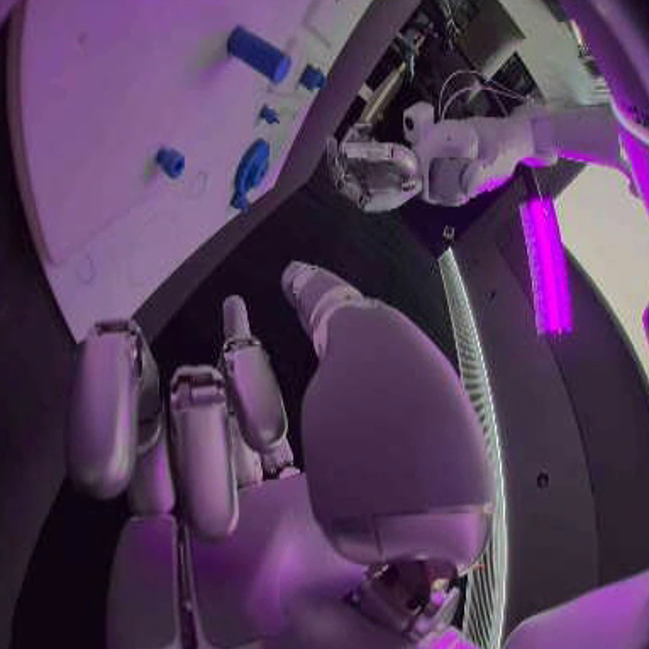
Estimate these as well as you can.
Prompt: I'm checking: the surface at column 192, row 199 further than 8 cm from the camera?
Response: Yes.

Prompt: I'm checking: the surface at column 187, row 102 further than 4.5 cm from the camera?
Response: Yes.

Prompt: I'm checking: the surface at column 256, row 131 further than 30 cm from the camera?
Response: No.

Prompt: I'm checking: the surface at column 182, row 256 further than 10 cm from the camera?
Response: Yes.

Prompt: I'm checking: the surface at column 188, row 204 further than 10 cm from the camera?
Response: Yes.

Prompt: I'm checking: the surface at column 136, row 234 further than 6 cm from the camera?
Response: Yes.

